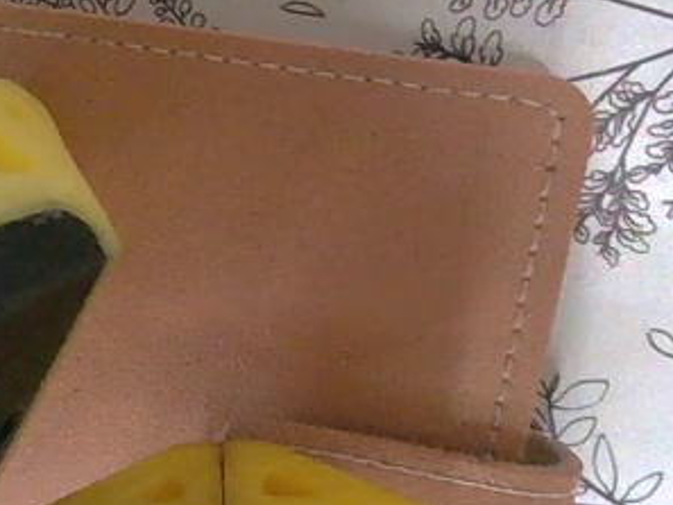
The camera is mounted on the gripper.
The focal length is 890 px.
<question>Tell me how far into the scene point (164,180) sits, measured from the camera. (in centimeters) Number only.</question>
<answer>10</answer>
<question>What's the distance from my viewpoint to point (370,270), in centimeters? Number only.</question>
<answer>10</answer>
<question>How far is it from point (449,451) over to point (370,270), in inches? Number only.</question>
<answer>1</answer>
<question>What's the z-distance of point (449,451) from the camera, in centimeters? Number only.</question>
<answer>10</answer>
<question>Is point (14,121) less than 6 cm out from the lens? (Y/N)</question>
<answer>N</answer>
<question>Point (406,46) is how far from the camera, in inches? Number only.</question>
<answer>4</answer>
